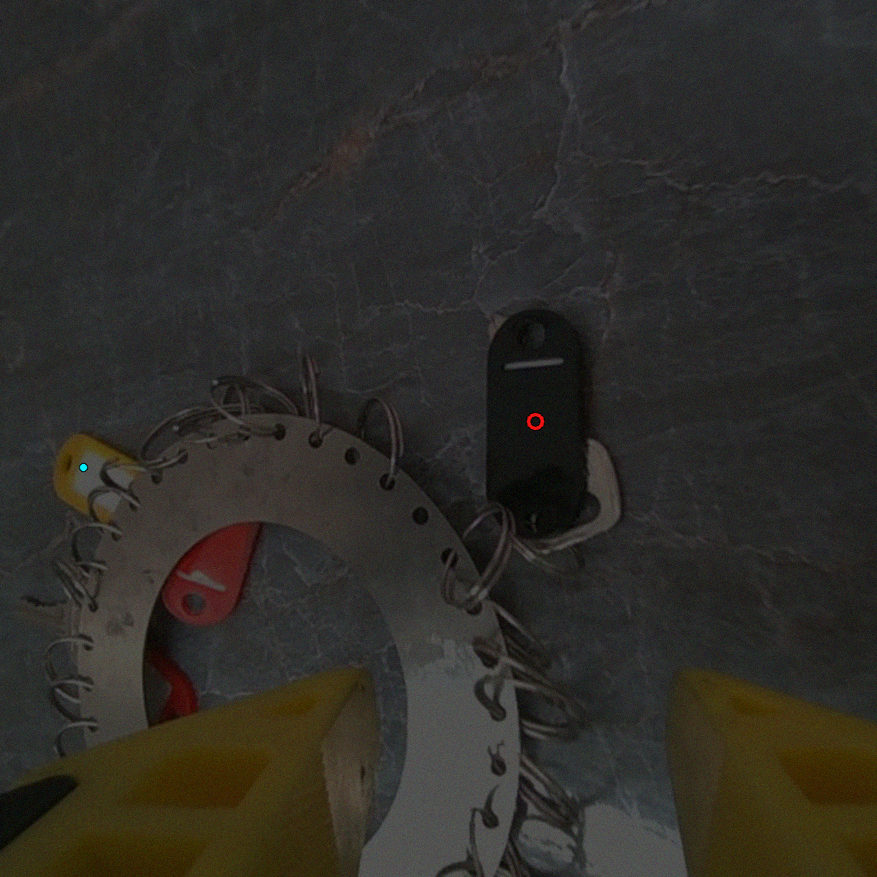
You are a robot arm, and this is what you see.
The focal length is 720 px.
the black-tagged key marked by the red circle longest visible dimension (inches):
1.9
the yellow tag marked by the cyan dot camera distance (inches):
8.8
